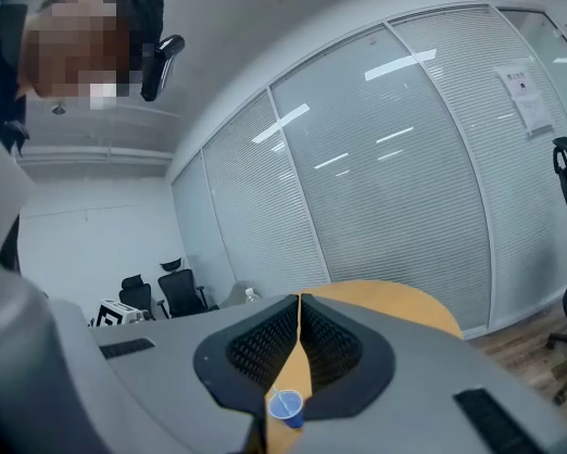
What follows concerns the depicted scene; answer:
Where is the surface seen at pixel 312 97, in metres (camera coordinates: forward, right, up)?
(0.976, 0.188, 0.941)

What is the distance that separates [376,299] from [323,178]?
0.79m

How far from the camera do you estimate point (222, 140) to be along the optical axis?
1.58 meters

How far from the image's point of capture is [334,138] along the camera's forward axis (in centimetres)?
95.6

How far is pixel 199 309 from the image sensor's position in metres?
2.14

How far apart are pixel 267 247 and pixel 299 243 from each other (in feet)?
1.05

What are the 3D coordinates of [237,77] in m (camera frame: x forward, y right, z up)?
(1.343, -0.536, 1.564)

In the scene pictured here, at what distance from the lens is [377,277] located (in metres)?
0.94

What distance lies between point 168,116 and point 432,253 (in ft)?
12.05

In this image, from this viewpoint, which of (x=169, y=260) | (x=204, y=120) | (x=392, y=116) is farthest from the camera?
(x=169, y=260)

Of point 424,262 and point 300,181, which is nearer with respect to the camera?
point 424,262

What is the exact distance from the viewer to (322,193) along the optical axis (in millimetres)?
1073

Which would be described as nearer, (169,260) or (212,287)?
(212,287)

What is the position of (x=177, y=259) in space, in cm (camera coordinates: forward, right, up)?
(244.1, -170.6, -52.5)

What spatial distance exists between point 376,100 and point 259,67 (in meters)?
1.19

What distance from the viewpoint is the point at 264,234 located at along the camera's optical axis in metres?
1.42

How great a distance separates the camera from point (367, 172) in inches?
34.62

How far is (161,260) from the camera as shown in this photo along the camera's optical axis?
2.28 metres

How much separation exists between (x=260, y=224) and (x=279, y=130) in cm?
78.9

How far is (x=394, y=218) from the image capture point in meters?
0.84

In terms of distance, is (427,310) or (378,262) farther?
(378,262)

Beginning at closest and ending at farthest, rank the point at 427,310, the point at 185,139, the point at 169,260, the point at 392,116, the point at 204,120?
the point at 427,310 < the point at 392,116 < the point at 204,120 < the point at 185,139 < the point at 169,260

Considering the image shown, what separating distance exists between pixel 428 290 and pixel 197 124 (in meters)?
2.89
